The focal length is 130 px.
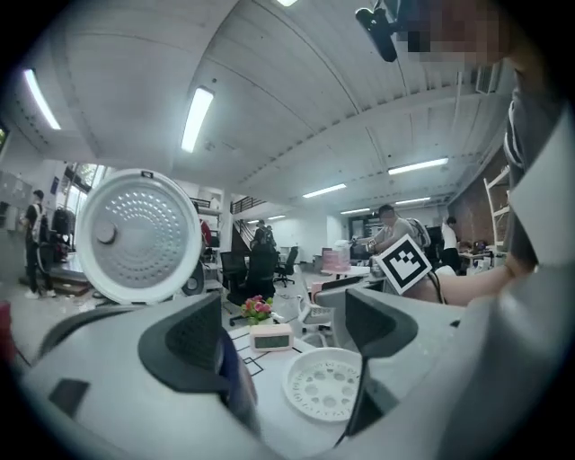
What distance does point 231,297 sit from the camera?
1.56 metres

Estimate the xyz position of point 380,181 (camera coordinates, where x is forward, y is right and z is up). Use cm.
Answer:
(334.4, 273.5, 134.6)

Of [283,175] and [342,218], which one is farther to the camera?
[342,218]

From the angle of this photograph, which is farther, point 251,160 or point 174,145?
point 251,160

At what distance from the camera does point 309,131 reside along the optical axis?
1.96 m

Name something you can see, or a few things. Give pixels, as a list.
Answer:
- tray (323, 384)

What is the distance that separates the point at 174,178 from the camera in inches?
101.95

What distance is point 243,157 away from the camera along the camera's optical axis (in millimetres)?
2641

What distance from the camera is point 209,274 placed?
310.8cm

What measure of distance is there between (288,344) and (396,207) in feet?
19.70

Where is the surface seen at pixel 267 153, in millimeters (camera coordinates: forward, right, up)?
(2543, -385, 1518)

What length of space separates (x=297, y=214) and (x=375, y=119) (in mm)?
4301

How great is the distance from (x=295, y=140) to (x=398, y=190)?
13.062ft

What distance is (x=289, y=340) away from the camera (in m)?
0.35

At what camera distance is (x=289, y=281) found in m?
3.89

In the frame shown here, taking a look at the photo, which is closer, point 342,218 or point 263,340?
point 263,340

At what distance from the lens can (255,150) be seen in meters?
2.44

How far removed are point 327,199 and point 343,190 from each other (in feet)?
2.66
